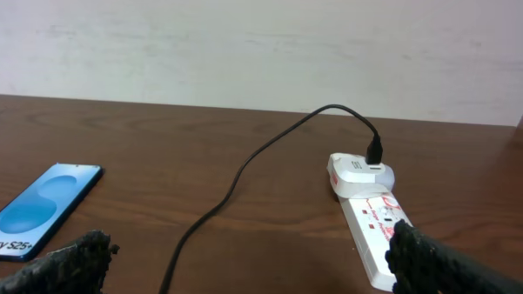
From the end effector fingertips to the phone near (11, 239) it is 30.6cm.
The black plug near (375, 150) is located 31.0cm from the end effector's fingertips.
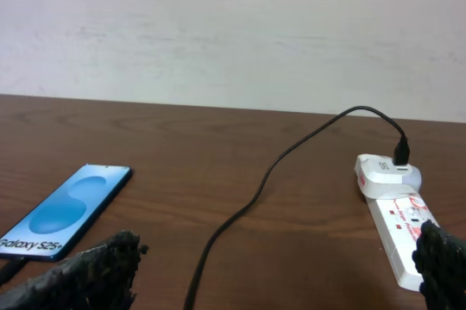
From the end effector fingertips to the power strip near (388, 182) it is 28.1cm.
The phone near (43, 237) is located 30.9cm from the end effector's fingertips.
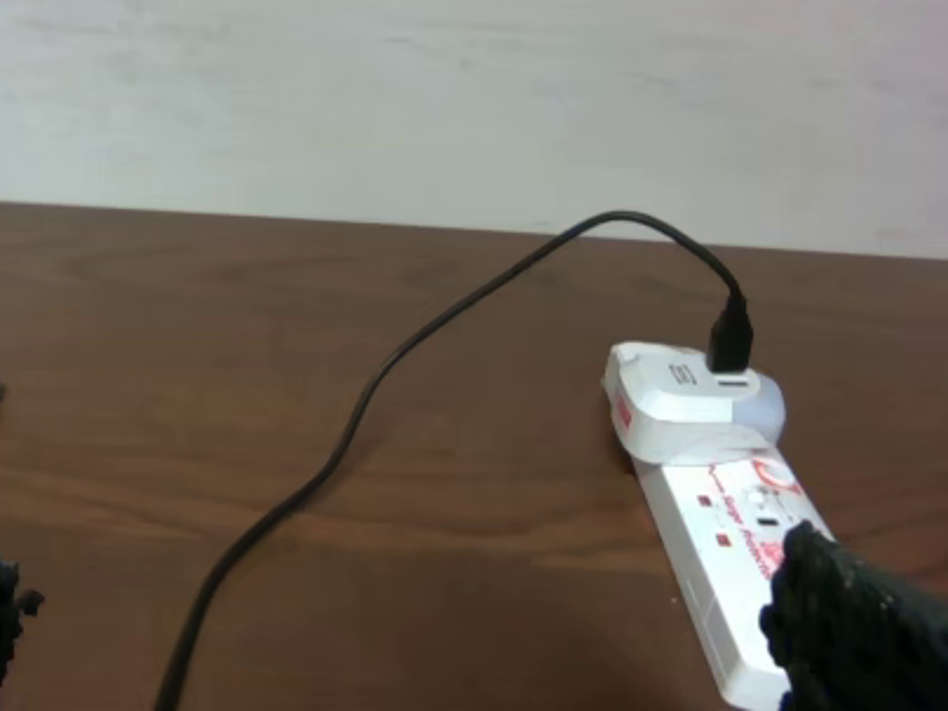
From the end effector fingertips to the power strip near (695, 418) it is 28.1cm.
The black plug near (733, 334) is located 30.2cm from the end effector's fingertips.
